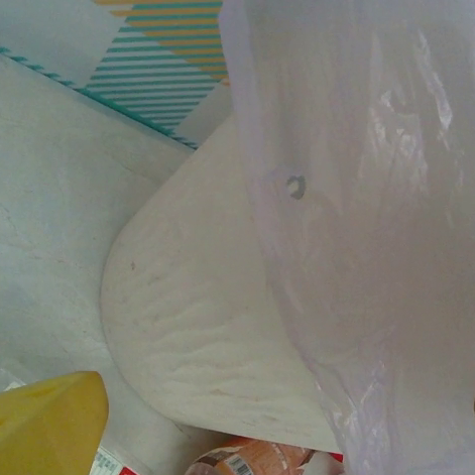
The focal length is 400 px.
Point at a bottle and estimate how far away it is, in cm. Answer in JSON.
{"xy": [247, 461], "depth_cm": 28.7}
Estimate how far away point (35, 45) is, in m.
0.312
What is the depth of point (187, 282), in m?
0.199
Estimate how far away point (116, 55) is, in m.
0.316
